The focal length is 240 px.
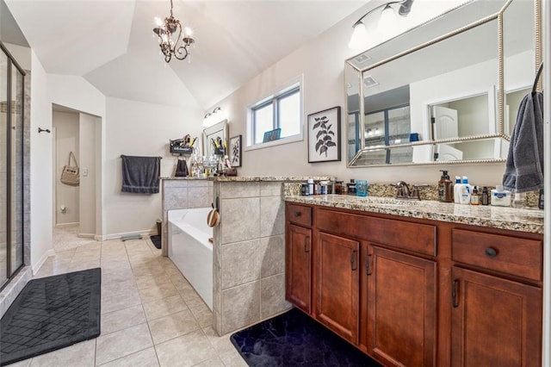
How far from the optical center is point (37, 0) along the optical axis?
2.21 m

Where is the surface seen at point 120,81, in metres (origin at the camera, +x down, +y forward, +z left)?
(-1.71, 4.05, 2.60)

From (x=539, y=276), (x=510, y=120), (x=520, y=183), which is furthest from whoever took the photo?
(x=510, y=120)

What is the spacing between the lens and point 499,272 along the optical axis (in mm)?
878

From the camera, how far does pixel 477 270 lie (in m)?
0.94

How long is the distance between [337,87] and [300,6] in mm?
831

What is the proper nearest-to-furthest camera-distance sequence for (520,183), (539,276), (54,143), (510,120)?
1. (539,276)
2. (520,183)
3. (510,120)
4. (54,143)

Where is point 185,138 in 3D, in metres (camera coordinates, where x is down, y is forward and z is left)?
(-0.91, 4.89, 1.82)

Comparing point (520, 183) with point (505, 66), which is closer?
point (520, 183)

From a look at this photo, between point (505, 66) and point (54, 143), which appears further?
point (54, 143)

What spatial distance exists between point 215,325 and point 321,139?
1.83m

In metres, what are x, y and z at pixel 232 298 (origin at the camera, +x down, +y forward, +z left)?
(0.80, 1.68, 0.30)

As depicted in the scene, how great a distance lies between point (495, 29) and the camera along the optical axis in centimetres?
138

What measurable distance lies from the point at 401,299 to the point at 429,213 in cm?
45

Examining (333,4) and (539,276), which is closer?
(539,276)

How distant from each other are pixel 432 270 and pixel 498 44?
4.41ft

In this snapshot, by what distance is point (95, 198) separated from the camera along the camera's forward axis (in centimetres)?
430

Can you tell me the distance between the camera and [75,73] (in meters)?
3.65

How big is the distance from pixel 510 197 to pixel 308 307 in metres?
1.35

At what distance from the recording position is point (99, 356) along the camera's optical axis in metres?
1.44

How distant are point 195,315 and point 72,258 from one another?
8.11ft

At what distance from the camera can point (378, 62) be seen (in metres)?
1.94

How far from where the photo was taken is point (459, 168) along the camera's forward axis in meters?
1.54
